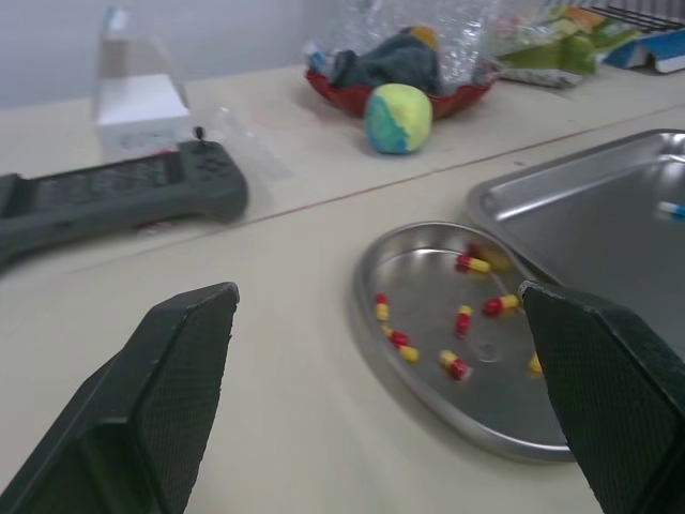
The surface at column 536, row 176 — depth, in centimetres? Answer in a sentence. In camera coordinates, the surface at column 536, row 176 has a depth of 36.7 centimetres.
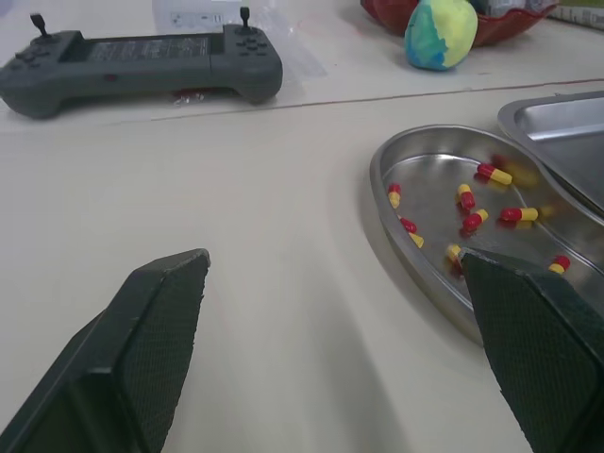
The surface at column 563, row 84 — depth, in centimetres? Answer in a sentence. In camera coordinates, the surface at column 563, row 84 has a depth of 37.1 centimetres.
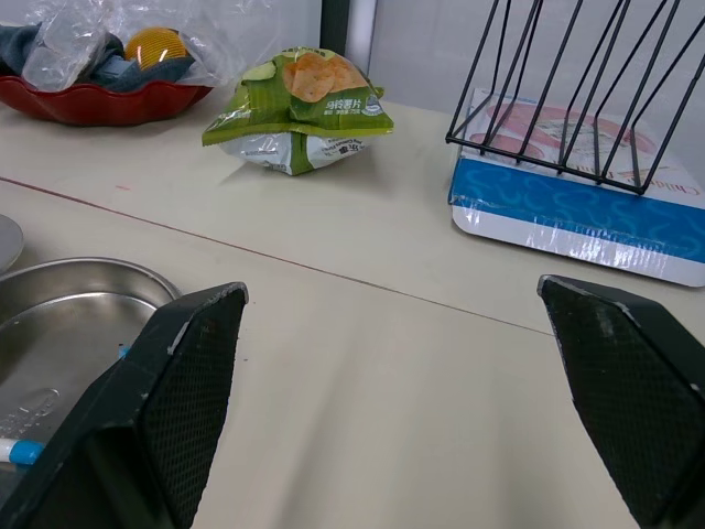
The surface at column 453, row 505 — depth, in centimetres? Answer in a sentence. In camera coordinates, the surface at column 453, row 505 has a depth of 16.4 centimetres.
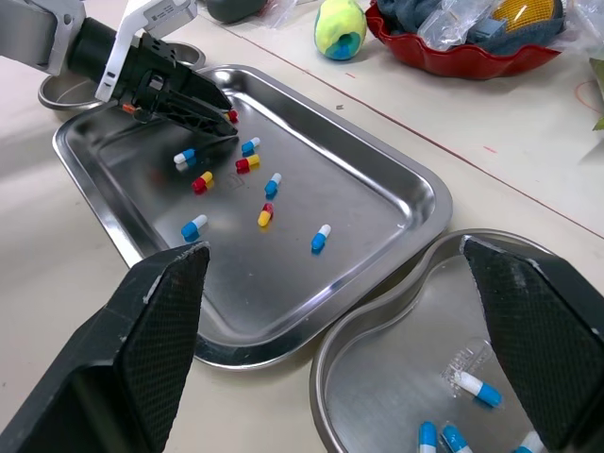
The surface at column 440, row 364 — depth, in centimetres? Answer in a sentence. In camera coordinates, the surface at column 440, row 364 has a depth of 20.1 centimetres.
